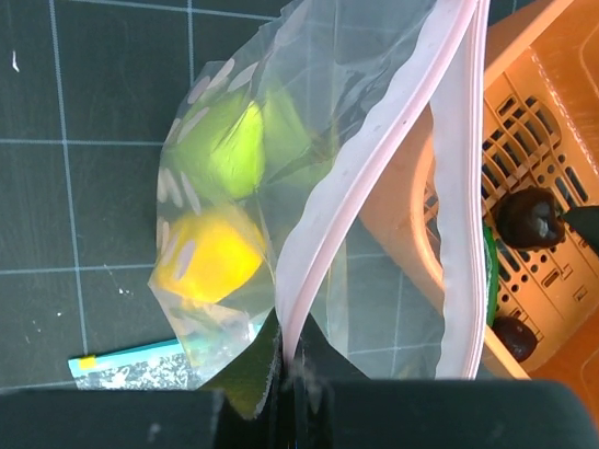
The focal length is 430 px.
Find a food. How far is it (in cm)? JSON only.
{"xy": [530, 223], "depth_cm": 42.0}
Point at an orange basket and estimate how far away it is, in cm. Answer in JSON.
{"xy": [566, 123], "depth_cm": 44.9}
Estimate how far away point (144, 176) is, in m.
0.373
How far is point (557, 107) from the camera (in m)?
0.442
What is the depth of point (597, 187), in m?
0.480
